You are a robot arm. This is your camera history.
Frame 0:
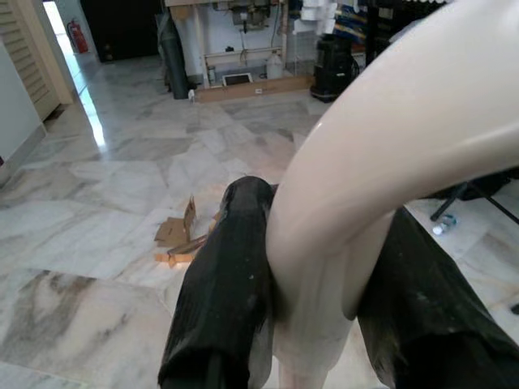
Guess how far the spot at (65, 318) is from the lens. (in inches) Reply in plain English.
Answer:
38.4 in or so.
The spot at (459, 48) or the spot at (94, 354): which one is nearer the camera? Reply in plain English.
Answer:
The spot at (459, 48) is the nearer one.
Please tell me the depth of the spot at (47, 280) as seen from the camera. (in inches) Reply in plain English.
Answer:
The spot at (47, 280) sits about 43.6 in away.
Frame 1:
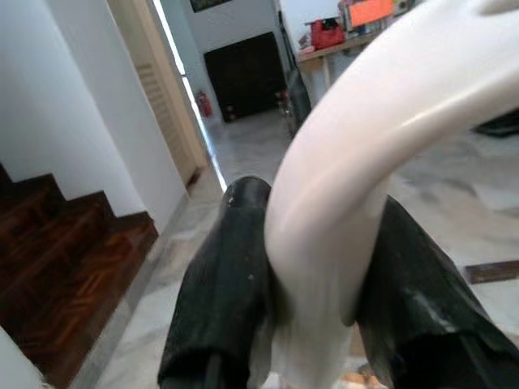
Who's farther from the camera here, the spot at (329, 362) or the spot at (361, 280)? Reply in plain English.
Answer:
The spot at (329, 362) is deeper.
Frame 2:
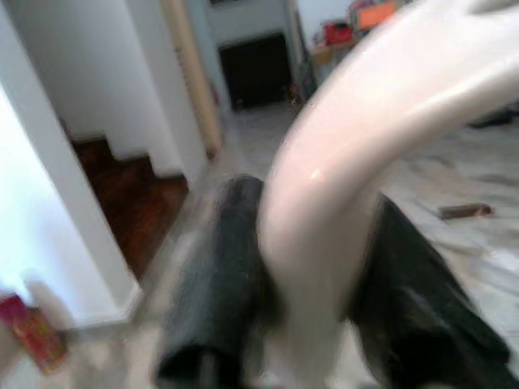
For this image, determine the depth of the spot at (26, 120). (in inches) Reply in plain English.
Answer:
Somewhere near 35.4 in.
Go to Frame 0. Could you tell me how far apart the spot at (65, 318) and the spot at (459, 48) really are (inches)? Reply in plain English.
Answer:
Just about 46.3 in.
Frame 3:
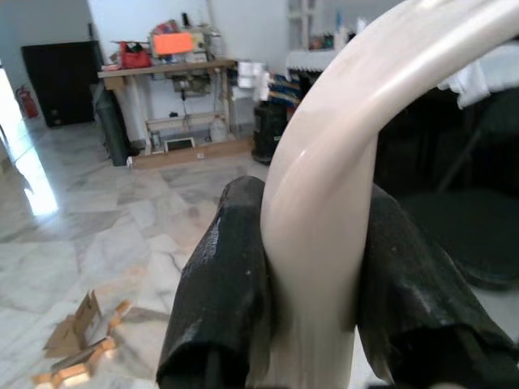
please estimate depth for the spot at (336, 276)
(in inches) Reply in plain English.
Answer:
2.5 in from the camera.
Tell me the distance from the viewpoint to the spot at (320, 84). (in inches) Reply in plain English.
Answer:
2.5 in.
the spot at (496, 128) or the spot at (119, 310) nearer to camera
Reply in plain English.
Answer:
It's the spot at (496, 128).
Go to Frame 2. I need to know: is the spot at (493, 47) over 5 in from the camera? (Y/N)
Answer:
N
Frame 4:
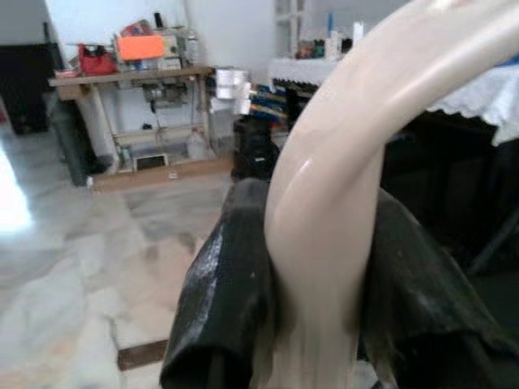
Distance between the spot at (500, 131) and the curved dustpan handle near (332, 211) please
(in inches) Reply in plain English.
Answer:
Roughly 35.5 in.
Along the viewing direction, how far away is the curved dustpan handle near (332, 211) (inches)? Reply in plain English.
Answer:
The depth is 2.2 in.
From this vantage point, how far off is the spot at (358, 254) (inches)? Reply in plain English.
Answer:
I'd say 2.4 in.
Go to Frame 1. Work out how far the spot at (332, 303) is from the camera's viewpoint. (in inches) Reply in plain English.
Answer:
Maybe 2.6 in.
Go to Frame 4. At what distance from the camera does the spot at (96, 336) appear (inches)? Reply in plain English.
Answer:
Estimated at 41.3 in.
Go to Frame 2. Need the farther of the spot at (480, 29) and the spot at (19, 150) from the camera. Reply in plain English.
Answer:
The spot at (19, 150) is the farther one.
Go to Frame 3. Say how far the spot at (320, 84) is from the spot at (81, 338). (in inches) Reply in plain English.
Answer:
Best guess: 47.0 in.
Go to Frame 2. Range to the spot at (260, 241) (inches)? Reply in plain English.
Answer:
That's 2.5 in.
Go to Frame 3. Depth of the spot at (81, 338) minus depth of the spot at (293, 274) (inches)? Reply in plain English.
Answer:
It's 37.1 in farther away.
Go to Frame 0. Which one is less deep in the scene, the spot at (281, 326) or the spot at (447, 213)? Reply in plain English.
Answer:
Closer: the spot at (281, 326)
